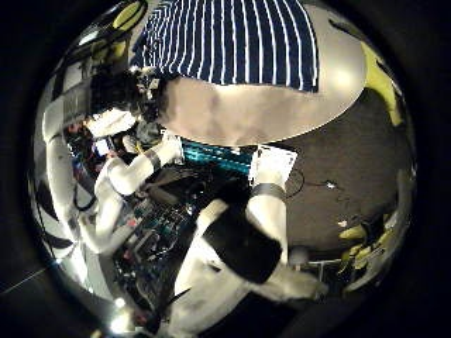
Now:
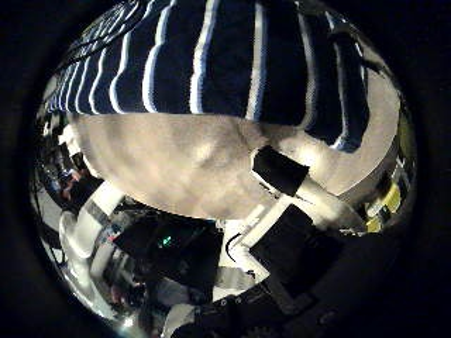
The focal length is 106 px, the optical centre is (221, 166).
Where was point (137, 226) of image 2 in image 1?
[181, 180]
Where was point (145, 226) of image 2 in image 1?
[189, 181]
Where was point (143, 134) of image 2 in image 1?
[230, 92]
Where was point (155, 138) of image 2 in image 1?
[237, 94]
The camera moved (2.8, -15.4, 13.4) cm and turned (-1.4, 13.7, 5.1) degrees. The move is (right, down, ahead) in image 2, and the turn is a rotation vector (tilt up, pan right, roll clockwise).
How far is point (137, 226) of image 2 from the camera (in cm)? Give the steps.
Match in image 1: (181, 180)
Lens distortion: too large to triangulate
Depth by eye ~ 31.4 cm
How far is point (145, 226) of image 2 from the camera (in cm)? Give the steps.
Match in image 1: (189, 181)
Lens distortion: too large to triangulate
Depth by eye ~ 32.6 cm
